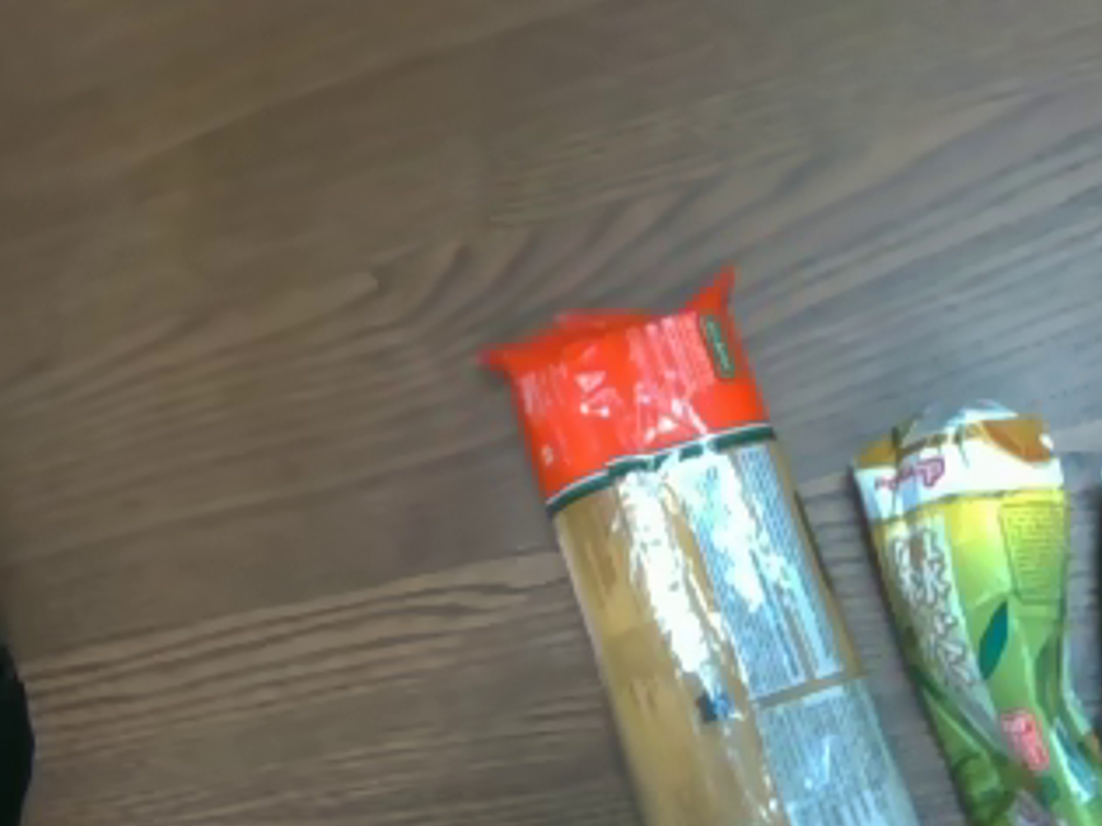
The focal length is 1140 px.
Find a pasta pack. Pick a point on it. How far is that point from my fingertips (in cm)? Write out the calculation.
Where the fingertips would meet: pixel (595, 707), depth ≈ 9.5 cm
Pasta pack: pixel (704, 652), depth ≈ 35.1 cm
Forward = object depth − fingertip depth = 35.1 − 9.5 = 25.6 cm
Right of the fingertips ≈ 3.1 cm
Down from the fingertips ≈ 7.3 cm
Straight-line distance = √(forward² + right² + down²) = √(25.6² + 3.1² + 7.3²) = 26.8 cm
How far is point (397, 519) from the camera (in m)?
0.427
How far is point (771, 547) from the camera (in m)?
0.363
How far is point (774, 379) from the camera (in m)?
0.410
